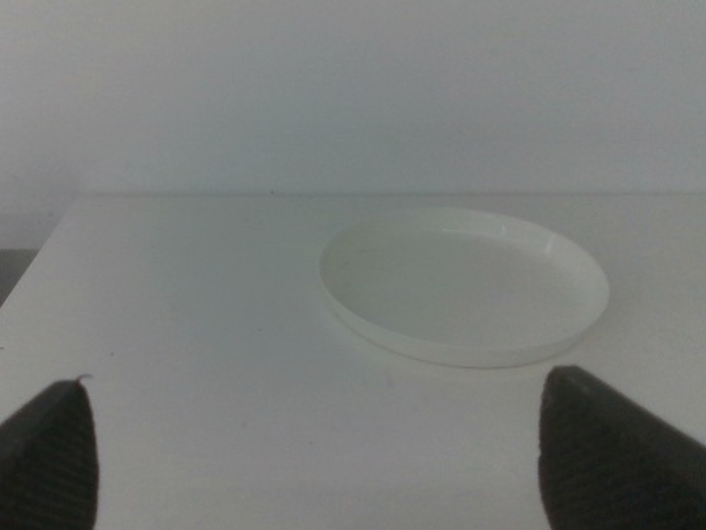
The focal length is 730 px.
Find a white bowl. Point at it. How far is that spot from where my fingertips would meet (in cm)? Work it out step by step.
Where the fingertips would meet: at (324, 418), depth ≈ 11.9 cm
White bowl: at (472, 290), depth ≈ 48.3 cm
Forward = object depth - fingertip depth = 48.3 - 11.9 = 36.4 cm
Right of the fingertips ≈ 10.9 cm
Down from the fingertips ≈ 0.3 cm
Distance = √(forward² + right² + down²) = √(36.4² + 10.9² + 0.3²) = 38.0 cm
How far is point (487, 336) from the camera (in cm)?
43.5
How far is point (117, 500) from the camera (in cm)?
32.7
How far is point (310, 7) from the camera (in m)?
0.569
